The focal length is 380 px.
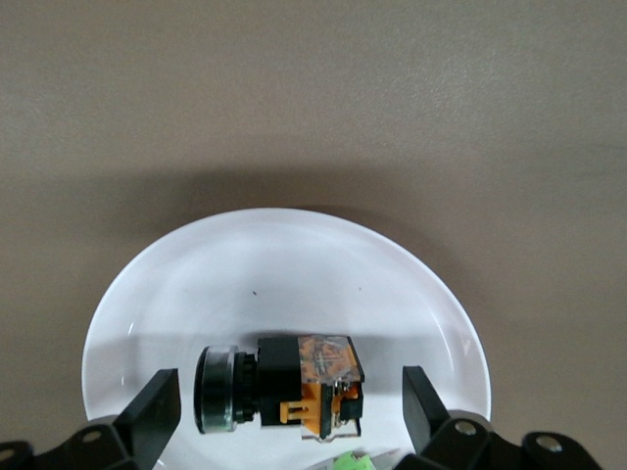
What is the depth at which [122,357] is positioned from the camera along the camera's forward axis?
184mm

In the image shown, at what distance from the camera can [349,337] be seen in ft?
0.586

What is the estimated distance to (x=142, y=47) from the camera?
158 mm

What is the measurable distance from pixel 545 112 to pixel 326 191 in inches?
3.74

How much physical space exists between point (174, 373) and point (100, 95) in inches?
4.82

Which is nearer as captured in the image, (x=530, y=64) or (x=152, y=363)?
(x=530, y=64)

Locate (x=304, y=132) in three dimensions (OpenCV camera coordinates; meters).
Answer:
(-0.005, -0.044, 0.161)

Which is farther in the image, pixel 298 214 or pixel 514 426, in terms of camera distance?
pixel 514 426

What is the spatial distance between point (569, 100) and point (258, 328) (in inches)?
6.56

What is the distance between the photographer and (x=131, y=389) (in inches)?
7.46

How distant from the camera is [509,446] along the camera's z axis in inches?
4.03

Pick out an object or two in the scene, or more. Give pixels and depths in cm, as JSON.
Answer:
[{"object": "orange switch", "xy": [279, 388], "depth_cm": 15.0}]

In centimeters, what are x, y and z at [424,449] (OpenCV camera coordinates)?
(2.7, 5.2, 9.2)

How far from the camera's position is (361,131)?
0.160 m

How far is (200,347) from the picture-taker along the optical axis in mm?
186

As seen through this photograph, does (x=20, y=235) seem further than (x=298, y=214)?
Yes

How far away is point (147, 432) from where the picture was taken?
121 millimetres

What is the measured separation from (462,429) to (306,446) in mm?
117
